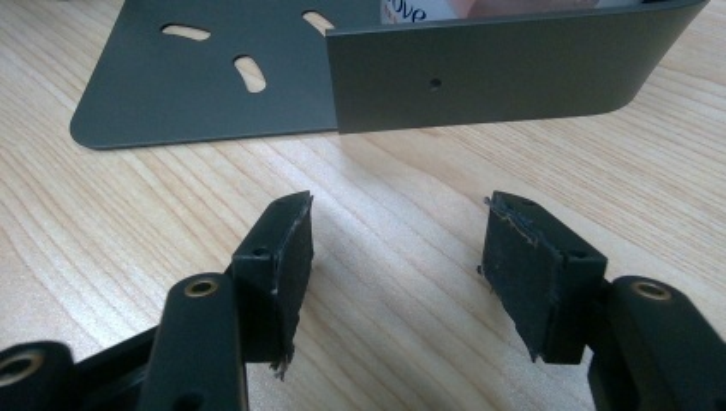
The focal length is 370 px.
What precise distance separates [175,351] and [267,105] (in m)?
0.111

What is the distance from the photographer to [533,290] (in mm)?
71

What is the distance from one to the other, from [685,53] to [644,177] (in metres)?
0.072

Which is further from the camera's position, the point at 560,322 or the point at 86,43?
the point at 86,43

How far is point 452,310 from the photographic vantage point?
103mm

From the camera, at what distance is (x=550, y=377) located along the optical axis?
0.094 metres

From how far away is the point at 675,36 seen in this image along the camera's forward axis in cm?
11.0

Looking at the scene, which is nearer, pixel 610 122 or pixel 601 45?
pixel 601 45

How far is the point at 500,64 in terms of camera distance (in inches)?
4.50

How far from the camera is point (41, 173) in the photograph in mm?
133

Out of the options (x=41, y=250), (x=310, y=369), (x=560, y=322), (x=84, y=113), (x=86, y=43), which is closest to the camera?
(x=560, y=322)

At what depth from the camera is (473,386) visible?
94mm

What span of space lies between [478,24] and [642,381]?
0.297 ft

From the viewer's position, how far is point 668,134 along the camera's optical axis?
0.132m

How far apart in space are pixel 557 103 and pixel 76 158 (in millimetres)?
175

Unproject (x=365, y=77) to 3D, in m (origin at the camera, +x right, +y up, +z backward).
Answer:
(0.001, 0.040, -0.116)

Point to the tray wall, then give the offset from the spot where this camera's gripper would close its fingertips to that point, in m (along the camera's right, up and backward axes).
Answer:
[488,72], offset (0.031, 0.048, -0.005)

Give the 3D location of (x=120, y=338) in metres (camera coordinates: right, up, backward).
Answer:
(-0.067, -0.037, -0.102)
